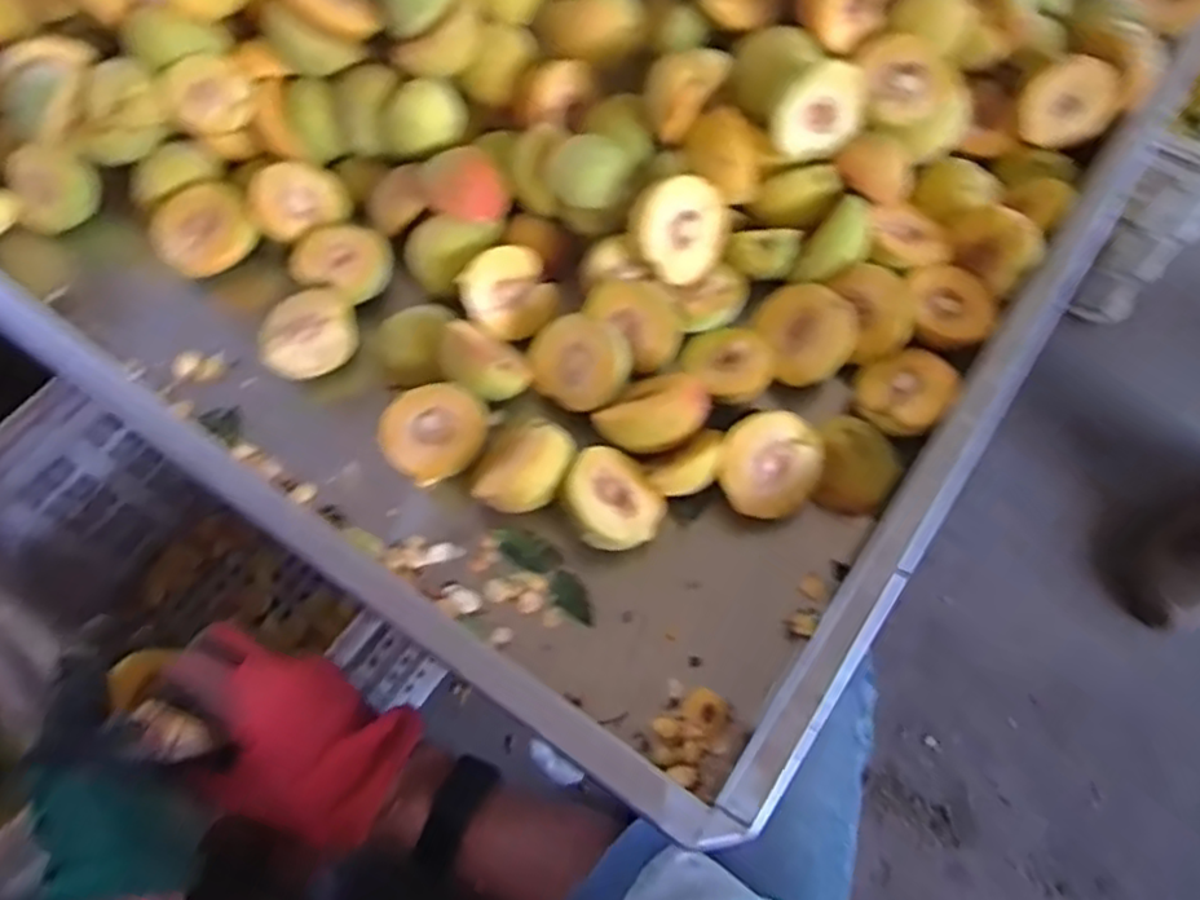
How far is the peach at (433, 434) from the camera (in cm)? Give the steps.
Opposite edges: (377, 434), (487, 434)
Actual span ~ 6.9 cm
Span in pixels = 487 - 377 = 110 px
Focal length ~ 810 px
Distance = focal length * actual span / span in pixels = 810 * 6.9 / 110 = 50.8 cm
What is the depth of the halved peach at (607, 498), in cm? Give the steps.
Opposite edges: (561, 500), (665, 500)
Actual span ~ 6.1 cm
Span in pixels = 665 - 561 = 104 px
Distance = focal length * actual span / span in pixels = 810 * 6.1 / 104 = 47.5 cm
